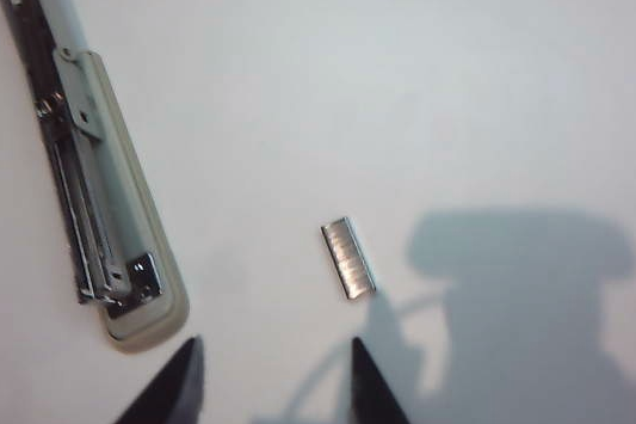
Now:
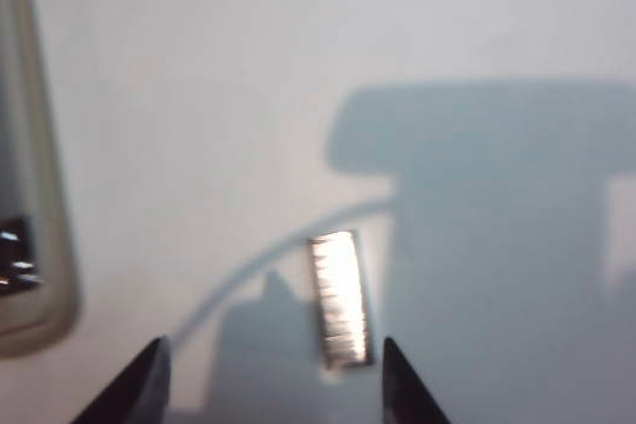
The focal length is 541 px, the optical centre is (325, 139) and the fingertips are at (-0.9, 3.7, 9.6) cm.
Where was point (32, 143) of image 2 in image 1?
[144, 210]
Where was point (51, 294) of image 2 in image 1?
[171, 295]
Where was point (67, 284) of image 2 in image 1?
[179, 288]
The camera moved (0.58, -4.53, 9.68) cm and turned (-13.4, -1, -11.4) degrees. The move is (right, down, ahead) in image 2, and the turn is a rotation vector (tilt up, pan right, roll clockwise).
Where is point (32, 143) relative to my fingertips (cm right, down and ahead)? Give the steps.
In image 1: (144, 210)
Lens distortion: small
Corrected for the turn = (144, 210) rotated by (13.4, 1, 11.4) degrees = (156, 47)
Disparity in x = 156 - 32 = 124 px
Pixels from centre = 156 - 325 = -169 px
Depth = (focal length · move right - pixels from centre · move ahead) / disparity = (541 · 0.58 - (-169) · 9.68) / 124 = (313.78 - (-1635.92)) / 124 = 1949.7 / 124 = 15.7 cm
Right of the camera = (x - centre x) · depth / focal length = (32 - 325) · 15.7 / 541 = -8.5 cm
Down from the camera = (y - centre y) · depth / focal length = (143 - 139) · 15.7 / 541 = 0.1 cm
From the fingertips = (right, down, depth) - fingertips = (-8.5, 0.1, 15.7) - (-0.9, 3.7, 9.6) = (-7.6, -3.6, 6.1) cm
Between the fingers? no
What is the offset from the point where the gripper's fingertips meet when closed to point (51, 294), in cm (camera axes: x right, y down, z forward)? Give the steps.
In image 1: (171, 295)
Lens distortion: small
Corrected for the turn = (171, 295) rotated by (13.4, 1, 11.4) degrees = (171, 134)
Disparity in y = 134 - 294 = -160 px
Pixels from centre = 134 - 139 = -5 px
Depth = (focal length · move down - pixels from centre · move ahead) / disparity = (541 · (-4.53) - (-5) · 9.68) / (-160) = (-2450.73 - (-48.4)) / (-160) = -2402.33 / (-160) = 15.0 cm
Right of the camera = (x - centre x) · depth / focal length = (51 - 325) · 15.0 / 541 = -7.6 cm
Down from the camera = (y - centre y) · depth / focal length = (294 - 139) · 15.0 / 541 = 4.3 cm
From the fingertips = (right, down, depth) - fingertips = (-7.6, 4.3, 15.0) - (-0.9, 3.7, 9.6) = (-6.7, 0.6, 5.4) cm
Between the fingers? no
